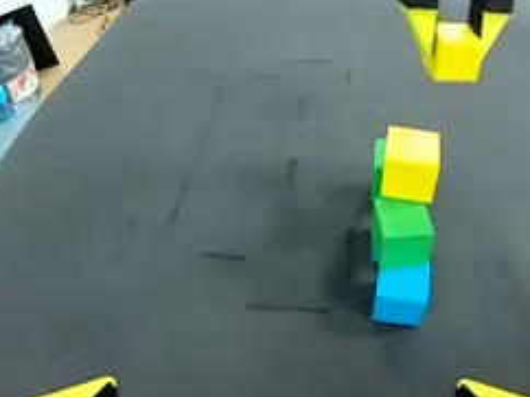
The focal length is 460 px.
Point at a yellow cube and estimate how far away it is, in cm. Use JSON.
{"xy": [410, 148], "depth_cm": 24.5}
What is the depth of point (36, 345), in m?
0.27
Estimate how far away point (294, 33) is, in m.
0.54
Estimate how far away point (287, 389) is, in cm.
25.0
